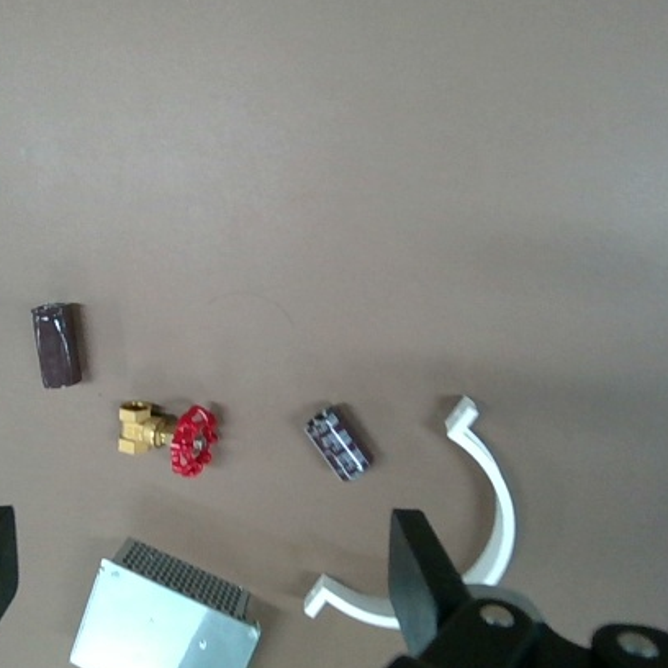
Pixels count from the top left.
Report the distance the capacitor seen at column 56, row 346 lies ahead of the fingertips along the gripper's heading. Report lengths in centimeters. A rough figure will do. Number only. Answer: 31
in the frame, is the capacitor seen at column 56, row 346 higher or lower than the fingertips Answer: higher
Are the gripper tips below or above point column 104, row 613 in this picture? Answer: above
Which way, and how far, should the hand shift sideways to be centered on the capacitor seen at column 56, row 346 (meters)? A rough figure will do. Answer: left 0.13
